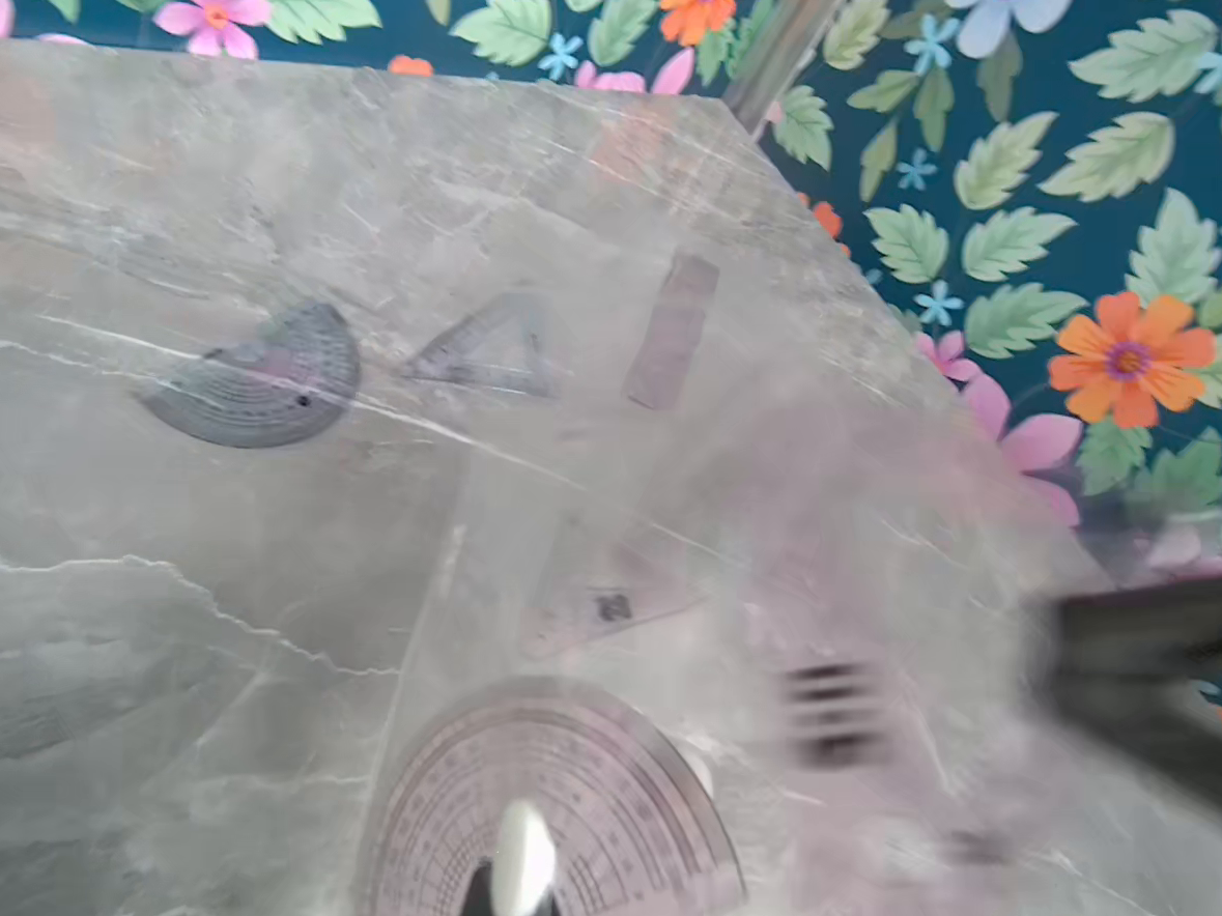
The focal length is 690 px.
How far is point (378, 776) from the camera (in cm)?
23.5
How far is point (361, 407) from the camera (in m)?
0.310
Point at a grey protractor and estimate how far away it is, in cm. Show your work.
Position in the image: (259, 393)
Endpoints: (184, 432), (354, 345)
Apparent size = √((354 − 184)² + (432 − 345)²) = 191 px
Real size ≈ 8.5 cm
Distance from the camera = focal length × real size / apparent size = 690 × 8.5 / 191 = 30.7 cm
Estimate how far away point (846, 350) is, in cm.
48.6
